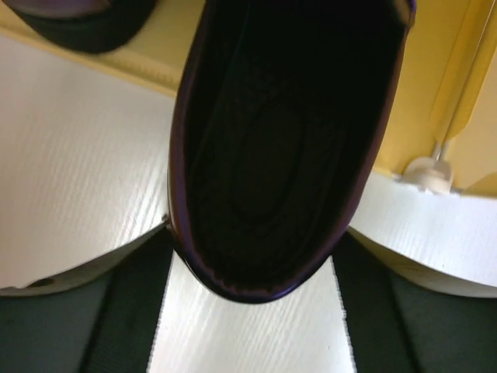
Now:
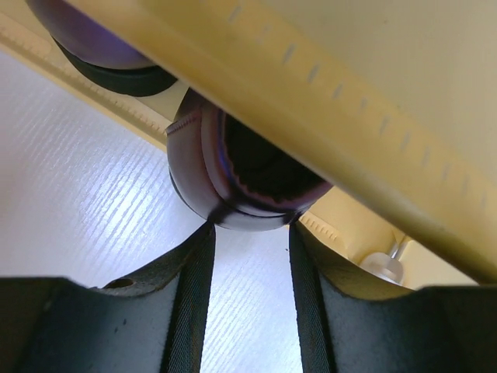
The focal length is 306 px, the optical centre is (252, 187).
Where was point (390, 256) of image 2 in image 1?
[434, 159]
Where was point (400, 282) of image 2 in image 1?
[449, 183]
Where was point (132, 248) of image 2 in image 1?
hidden
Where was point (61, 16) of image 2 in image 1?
out of view
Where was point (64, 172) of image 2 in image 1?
[96, 141]
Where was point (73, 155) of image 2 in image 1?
[99, 124]
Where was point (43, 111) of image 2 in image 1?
[61, 88]
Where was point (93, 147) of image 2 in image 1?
[116, 112]
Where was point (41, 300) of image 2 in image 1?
on the gripper
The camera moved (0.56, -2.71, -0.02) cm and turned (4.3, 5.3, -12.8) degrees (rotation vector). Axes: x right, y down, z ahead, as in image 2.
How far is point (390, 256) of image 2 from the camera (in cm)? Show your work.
Same point in image 1: (434, 159)
Lens distortion: small
Corrected for the turn = (434, 159) rotated by (-4.3, -5.3, 12.8) degrees = (397, 219)
Disparity in y = 219 - 256 = -37 px
Pixels from centre = 219 - 187 = 32 px
Depth = (focal length * move down - pixels from centre * move ahead) / disparity = (306 * (-2.71) - 32 * (-0.02)) / (-37) = (-829.26 - (-0.64)) / (-37) = -828.62 / (-37) = 22.4 cm
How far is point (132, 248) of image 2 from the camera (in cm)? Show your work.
Same point in image 1: hidden, so can't triangulate
Depth ≈ 18.5 cm
